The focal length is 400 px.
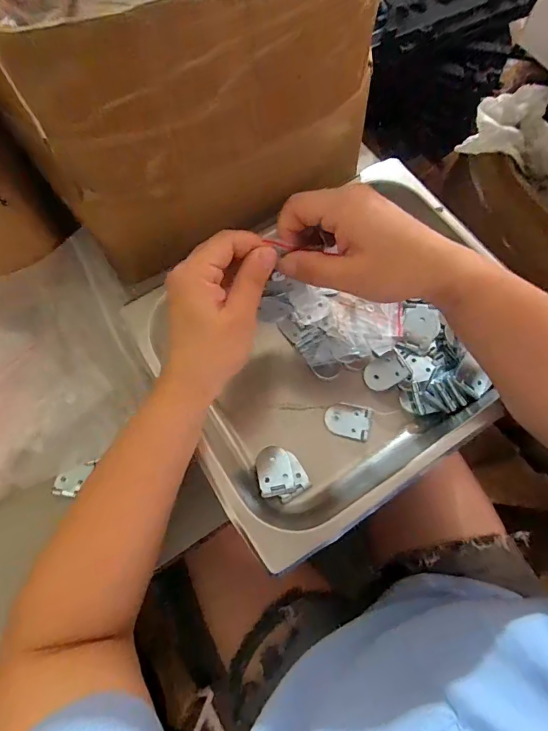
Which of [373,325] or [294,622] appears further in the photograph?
[294,622]

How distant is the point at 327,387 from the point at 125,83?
1.009 ft

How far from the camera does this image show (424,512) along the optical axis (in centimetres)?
53.0

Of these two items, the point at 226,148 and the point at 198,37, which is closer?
the point at 198,37

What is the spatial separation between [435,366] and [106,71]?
0.348 metres

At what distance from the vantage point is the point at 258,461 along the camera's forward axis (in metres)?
0.372

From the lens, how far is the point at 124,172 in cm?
32.2

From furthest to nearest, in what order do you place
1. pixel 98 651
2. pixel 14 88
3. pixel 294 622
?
pixel 294 622 → pixel 98 651 → pixel 14 88

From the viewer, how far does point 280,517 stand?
0.350 m

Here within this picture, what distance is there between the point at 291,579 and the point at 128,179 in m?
0.477

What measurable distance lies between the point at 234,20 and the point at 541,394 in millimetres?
327

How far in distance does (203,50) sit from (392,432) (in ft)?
1.104

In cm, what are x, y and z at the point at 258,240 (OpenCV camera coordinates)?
(-1.1, -8.5, 27.4)

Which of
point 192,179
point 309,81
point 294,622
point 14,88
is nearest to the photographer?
point 14,88

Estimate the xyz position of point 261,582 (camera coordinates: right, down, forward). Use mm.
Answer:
(-16, 266, 490)

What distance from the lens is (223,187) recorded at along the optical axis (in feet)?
1.361

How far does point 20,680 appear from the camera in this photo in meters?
0.248

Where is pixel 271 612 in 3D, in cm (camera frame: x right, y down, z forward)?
(-0.3, 29.5, 47.8)

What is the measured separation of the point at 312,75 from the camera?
1.067 ft

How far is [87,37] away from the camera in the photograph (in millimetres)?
222

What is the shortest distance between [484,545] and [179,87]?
552 mm

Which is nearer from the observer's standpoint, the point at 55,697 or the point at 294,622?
the point at 55,697

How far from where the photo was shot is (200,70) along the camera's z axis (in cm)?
27.0
